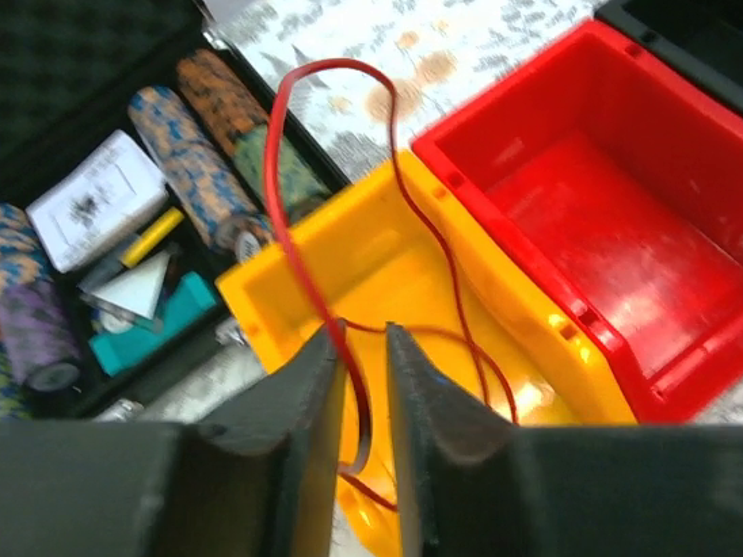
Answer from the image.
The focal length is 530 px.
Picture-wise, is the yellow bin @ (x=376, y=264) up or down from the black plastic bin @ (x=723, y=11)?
down
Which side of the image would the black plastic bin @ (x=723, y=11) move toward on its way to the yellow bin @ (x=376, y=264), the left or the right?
left
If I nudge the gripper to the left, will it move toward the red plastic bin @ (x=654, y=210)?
no
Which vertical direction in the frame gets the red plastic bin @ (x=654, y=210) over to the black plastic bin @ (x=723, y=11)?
up
